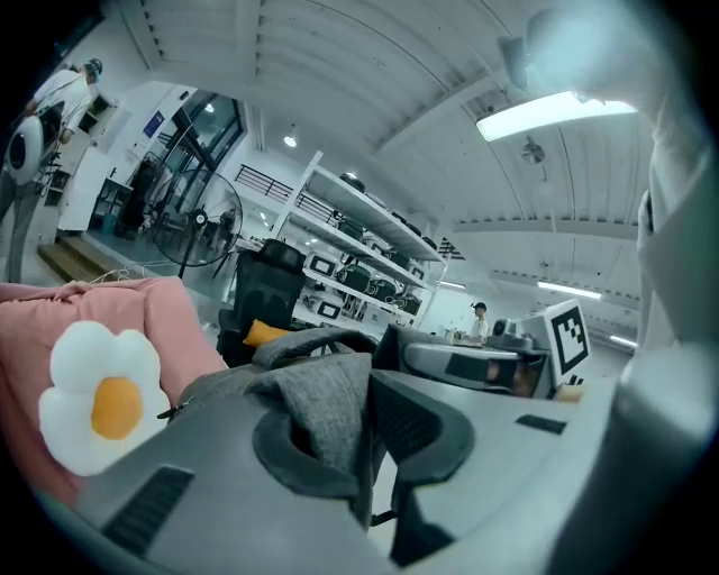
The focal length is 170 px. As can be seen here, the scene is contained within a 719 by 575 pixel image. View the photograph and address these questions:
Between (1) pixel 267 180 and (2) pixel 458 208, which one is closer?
(2) pixel 458 208

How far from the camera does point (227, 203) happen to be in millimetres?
1187

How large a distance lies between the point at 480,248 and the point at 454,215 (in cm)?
118.1

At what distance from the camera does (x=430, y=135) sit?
142.7cm

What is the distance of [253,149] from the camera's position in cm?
543.6

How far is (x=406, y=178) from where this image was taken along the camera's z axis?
2.158 meters

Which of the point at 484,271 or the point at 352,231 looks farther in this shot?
the point at 484,271

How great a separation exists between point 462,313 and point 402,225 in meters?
4.616

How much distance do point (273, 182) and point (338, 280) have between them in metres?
7.001

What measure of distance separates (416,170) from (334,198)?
4.352ft

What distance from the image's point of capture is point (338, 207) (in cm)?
192.2

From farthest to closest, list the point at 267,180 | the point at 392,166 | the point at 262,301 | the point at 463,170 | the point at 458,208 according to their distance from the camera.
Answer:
the point at 267,180 → the point at 458,208 → the point at 392,166 → the point at 463,170 → the point at 262,301

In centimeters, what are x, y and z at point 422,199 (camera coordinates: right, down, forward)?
(98.5, -135.8, 236.7)

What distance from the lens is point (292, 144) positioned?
16.131 feet

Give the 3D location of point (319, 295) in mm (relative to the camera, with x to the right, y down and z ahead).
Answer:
(-395, 91, 1658)

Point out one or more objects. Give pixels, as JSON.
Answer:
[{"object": "grey backpack strap", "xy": [325, 410]}, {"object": "pink seat", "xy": [153, 316]}]

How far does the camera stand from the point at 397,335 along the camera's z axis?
0.188 metres

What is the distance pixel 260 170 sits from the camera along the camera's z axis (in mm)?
5781
